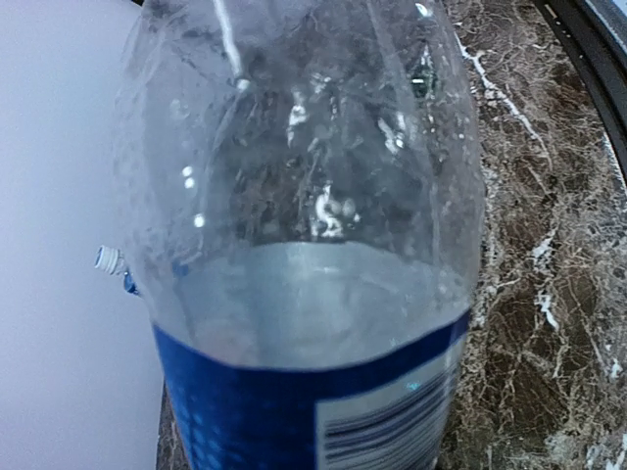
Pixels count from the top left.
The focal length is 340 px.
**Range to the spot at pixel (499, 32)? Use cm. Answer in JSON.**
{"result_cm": 29.2}

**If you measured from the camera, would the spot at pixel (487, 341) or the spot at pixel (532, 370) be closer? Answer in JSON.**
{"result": "spot at pixel (532, 370)"}

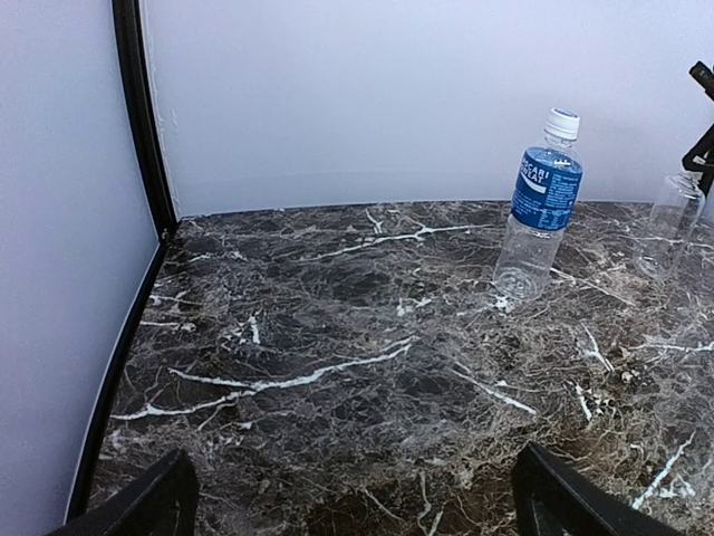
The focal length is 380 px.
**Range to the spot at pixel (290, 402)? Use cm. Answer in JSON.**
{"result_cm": 29.9}

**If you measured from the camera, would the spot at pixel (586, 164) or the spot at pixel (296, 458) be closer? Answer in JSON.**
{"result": "spot at pixel (296, 458)"}

